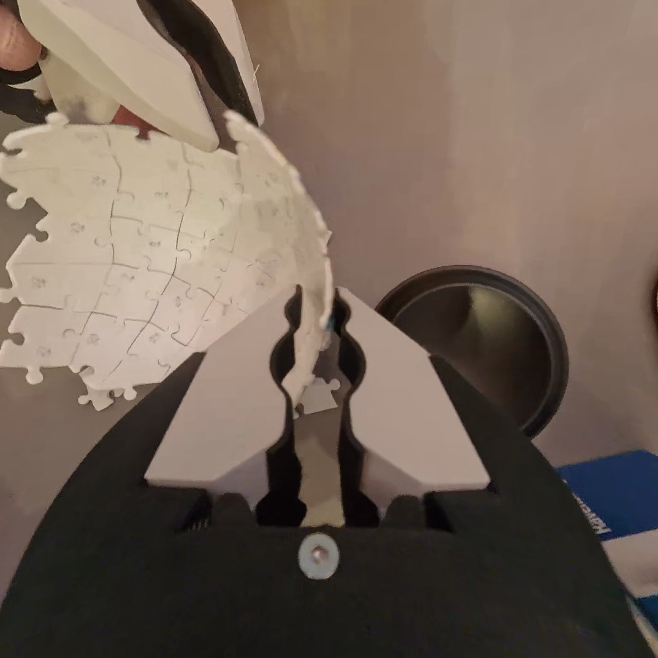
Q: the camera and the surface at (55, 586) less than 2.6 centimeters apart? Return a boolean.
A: False
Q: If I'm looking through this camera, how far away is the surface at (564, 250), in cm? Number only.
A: 15.5
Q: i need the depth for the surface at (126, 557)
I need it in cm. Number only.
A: 5.1
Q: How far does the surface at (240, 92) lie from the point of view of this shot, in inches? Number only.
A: 4.6
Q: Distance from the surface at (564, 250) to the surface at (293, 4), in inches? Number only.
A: 7.3
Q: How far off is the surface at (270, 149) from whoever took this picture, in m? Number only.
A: 0.113
